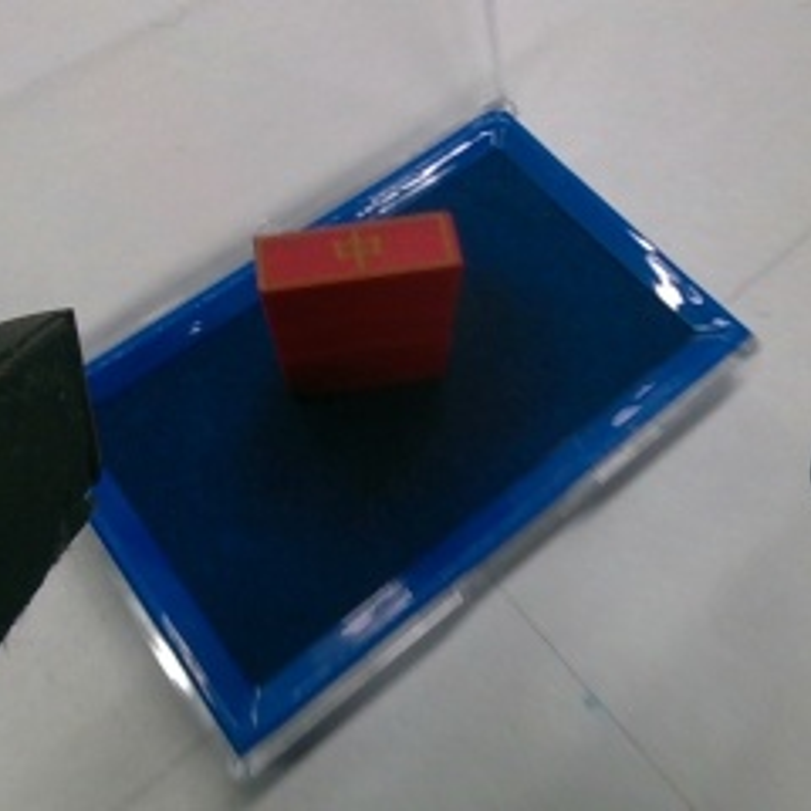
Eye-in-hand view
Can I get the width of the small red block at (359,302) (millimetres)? 32
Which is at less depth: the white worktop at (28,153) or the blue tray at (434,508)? blue tray
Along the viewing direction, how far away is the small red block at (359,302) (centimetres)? 12.2
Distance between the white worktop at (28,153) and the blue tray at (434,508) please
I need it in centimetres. 14.8
